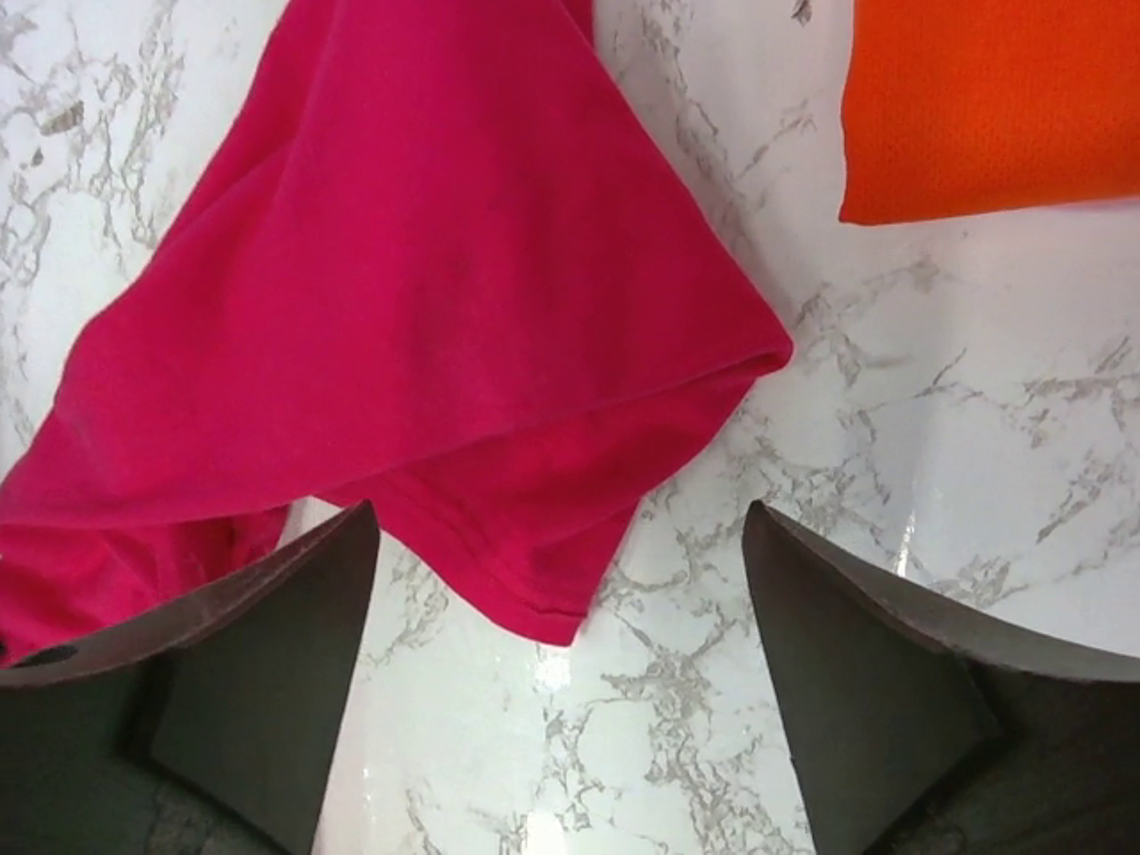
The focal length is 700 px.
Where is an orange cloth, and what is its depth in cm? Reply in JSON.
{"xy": [987, 105], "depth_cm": 13.1}
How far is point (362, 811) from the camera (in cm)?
26.1
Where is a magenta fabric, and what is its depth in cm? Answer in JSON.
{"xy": [437, 294], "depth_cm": 17.7}
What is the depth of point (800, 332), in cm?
19.3
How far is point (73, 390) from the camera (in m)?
0.218
